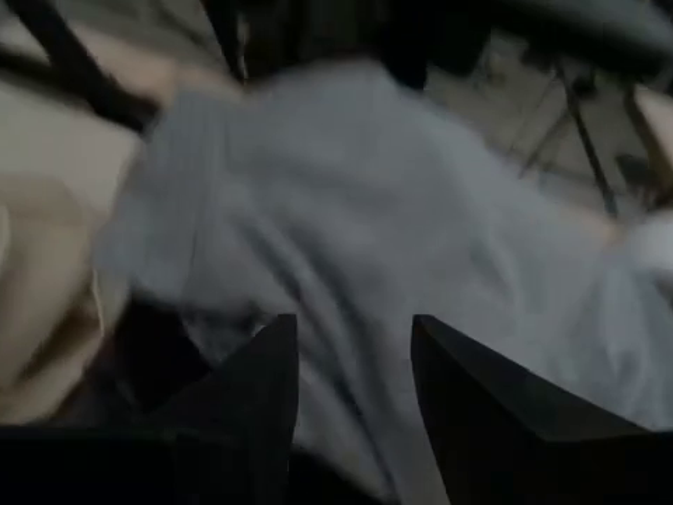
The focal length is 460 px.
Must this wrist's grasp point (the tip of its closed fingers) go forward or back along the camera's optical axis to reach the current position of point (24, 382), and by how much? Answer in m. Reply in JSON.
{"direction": "forward", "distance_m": 0.128}

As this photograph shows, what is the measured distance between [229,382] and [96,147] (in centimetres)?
33.3

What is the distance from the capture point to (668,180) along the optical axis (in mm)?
643

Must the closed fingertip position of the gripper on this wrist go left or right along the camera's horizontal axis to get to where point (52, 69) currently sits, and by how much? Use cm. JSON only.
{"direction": "left", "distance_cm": 26.2}

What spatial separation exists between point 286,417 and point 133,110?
1.184 feet

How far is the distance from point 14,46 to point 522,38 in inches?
24.45

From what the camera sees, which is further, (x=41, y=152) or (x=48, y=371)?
(x=41, y=152)

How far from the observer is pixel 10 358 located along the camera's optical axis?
0.737 ft

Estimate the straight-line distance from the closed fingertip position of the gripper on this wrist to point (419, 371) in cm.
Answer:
1.8

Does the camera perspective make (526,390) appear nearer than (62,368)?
Yes

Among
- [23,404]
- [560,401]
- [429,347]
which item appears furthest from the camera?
[23,404]

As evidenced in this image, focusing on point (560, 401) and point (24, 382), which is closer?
point (560, 401)

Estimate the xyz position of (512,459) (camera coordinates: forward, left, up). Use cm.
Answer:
(6.3, -2.4, -2.8)

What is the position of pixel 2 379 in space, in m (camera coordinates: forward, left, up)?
(0.222, 0.171, -0.065)

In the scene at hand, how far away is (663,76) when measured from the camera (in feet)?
2.115

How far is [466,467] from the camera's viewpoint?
78mm

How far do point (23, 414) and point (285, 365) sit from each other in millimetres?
220

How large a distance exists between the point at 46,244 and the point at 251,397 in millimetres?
263

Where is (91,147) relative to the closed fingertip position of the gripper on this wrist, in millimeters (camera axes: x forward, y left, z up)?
(228, 192, 99)

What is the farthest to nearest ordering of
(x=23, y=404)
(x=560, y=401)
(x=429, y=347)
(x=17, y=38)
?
1. (x=17, y=38)
2. (x=23, y=404)
3. (x=429, y=347)
4. (x=560, y=401)

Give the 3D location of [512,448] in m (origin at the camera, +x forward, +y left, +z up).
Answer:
(0.063, -0.024, -0.027)

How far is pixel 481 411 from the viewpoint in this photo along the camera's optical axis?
72mm

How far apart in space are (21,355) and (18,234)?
8.0 cm

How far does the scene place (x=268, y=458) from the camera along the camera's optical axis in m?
0.070

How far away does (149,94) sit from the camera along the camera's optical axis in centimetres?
40.3

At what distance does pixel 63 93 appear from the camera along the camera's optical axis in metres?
0.378

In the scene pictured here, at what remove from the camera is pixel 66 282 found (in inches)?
10.11
